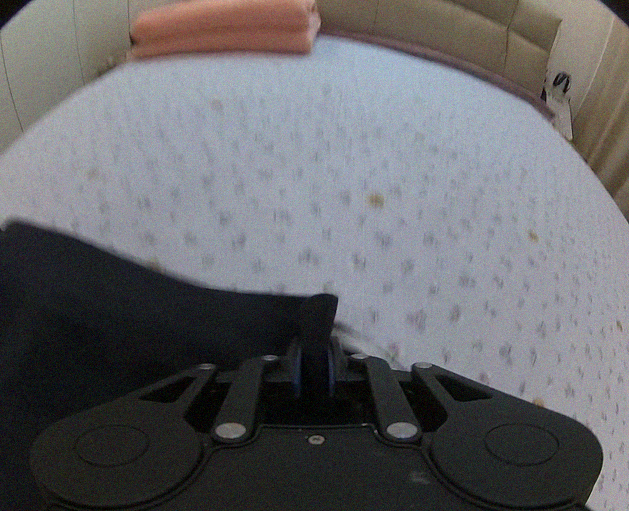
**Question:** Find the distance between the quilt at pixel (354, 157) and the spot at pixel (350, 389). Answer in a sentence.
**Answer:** That's roughly 35.7 centimetres.

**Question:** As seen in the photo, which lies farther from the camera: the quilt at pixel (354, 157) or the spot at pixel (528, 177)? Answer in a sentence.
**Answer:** That would be the spot at pixel (528, 177).

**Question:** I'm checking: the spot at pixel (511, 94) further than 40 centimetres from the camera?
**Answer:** yes

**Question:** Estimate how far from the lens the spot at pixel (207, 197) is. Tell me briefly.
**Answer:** Approximately 30.1 centimetres.

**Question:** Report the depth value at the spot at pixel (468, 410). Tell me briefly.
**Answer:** Somewhere near 6.3 centimetres.

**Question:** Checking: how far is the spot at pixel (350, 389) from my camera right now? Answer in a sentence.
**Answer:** The depth is 9.2 centimetres.

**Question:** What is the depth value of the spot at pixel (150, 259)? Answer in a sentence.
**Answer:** Its depth is about 24.5 centimetres.

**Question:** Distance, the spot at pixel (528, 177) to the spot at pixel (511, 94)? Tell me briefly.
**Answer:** Estimated: 102.9 centimetres.

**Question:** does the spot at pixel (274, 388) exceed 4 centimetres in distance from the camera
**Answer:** yes

